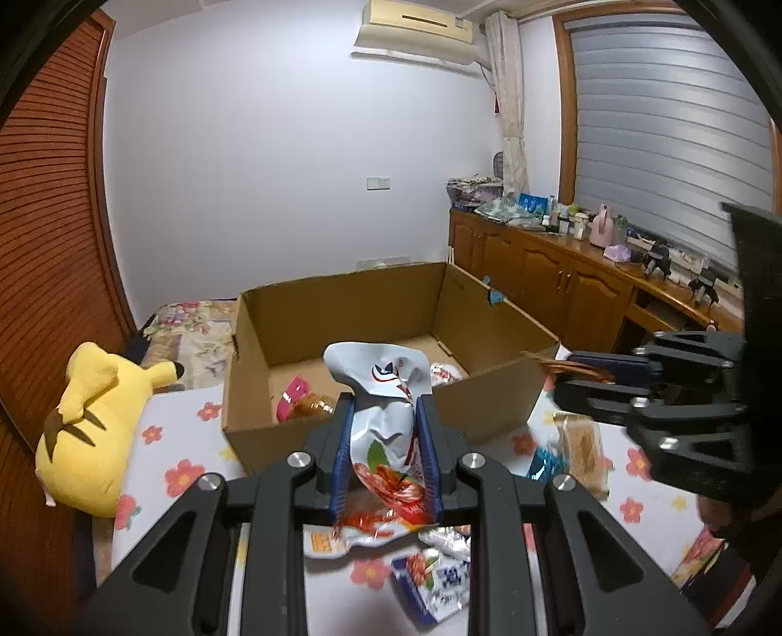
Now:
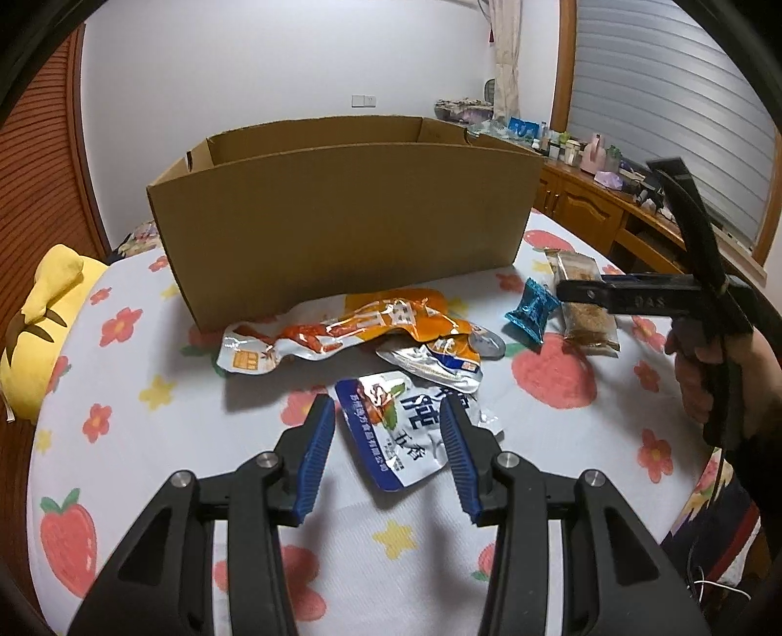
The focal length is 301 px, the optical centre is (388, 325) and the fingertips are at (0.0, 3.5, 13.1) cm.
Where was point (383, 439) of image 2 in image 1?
[424, 594]
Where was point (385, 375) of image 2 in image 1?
[424, 551]
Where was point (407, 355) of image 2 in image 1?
[439, 535]
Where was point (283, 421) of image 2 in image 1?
[352, 579]
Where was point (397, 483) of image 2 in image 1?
[432, 620]
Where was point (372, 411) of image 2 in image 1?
[417, 579]
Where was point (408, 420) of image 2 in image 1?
[441, 583]
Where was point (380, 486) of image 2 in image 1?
[423, 622]
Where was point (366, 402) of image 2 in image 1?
[413, 573]
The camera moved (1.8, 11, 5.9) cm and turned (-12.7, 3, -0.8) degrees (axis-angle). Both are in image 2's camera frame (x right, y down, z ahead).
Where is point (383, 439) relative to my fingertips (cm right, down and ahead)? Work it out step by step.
In image 1: (424, 594)
Lens distortion: too large to triangulate
Depth ≈ 14.3 cm
Right of the camera ≈ -0.2 cm
Down from the camera ≈ 5.7 cm
Offset = (right, down, depth) - fingertips = (-0.2, 5.7, 14.3) - (0.0, 3.5, 13.1) = (-0.2, 2.2, 1.2) cm
Would closing now pinch that exact spot? no
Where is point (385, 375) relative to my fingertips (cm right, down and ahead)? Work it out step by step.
In image 1: (424, 551)
Lens distortion: too large to triangulate
Depth ≈ 17.2 cm
Right of the camera = (x - centre x) * depth / focal length = (385 - 388) * 17.2 / 301 = -0.2 cm
Down from the camera = (y - centre y) * depth / focal length = (375 - 325) * 17.2 / 301 = 2.9 cm
Offset = (right, down, depth) - fingertips = (-0.2, 2.9, 17.2) - (0.0, 3.5, 13.1) = (-0.2, -0.6, 4.1) cm
Would closing now pinch that exact spot? no
